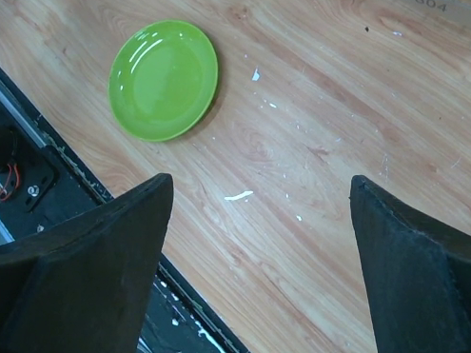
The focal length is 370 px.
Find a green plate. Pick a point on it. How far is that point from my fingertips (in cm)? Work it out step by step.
Where the fingertips would meet: pixel (259, 184), depth ≈ 14.9 cm
Green plate: pixel (163, 76), depth ≈ 45.6 cm
Ahead = object depth - fingertip depth = 45.6 - 14.9 = 30.7 cm
Right of the fingertips ≈ -13.3 cm
Down from the fingertips ≈ -9.2 cm
Distance = sqrt(ahead^2 + right^2 + down^2) = sqrt(30.7^2 + (-13.3)^2 + (-9.2)^2) = 34.7 cm
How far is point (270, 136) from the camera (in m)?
0.41
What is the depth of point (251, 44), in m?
0.44
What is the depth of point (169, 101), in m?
0.45
